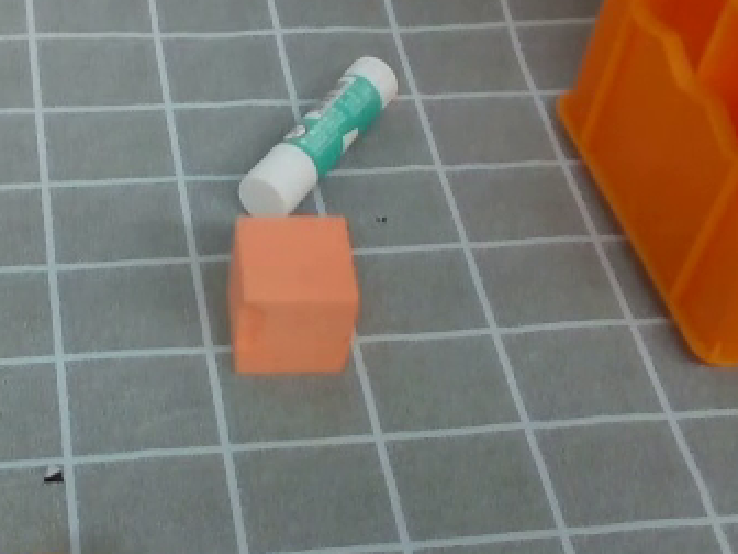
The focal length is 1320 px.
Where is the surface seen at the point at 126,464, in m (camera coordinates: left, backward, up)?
(0.077, -0.413, -0.059)

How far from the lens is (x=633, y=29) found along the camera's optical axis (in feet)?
1.616

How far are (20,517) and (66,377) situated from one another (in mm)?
57

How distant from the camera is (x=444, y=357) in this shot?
0.464 m

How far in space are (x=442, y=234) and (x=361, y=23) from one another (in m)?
0.128

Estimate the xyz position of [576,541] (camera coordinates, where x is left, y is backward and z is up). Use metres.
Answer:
(-0.065, -0.419, -0.083)

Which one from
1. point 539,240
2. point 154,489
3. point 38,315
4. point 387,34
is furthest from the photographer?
point 387,34

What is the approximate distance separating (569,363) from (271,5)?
0.219 m

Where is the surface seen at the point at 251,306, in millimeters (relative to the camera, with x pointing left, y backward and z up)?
(37, -422, -9)

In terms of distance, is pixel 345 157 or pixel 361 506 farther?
pixel 345 157

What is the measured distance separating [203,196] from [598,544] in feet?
0.636

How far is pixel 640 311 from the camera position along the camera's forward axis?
0.493 meters

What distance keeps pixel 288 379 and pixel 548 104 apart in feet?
0.618

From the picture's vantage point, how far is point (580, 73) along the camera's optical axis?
535 mm

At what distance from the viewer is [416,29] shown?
0.589m

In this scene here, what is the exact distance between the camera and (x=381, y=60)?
572mm

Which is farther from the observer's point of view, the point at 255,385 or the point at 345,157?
the point at 345,157

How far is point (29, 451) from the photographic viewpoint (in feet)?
1.345

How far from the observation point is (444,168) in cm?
53.2

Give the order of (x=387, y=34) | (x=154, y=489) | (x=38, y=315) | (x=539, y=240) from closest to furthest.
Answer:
(x=154, y=489)
(x=38, y=315)
(x=539, y=240)
(x=387, y=34)

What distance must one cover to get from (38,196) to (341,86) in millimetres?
125

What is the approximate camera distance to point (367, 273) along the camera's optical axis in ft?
1.595

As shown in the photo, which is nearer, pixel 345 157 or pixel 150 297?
pixel 150 297
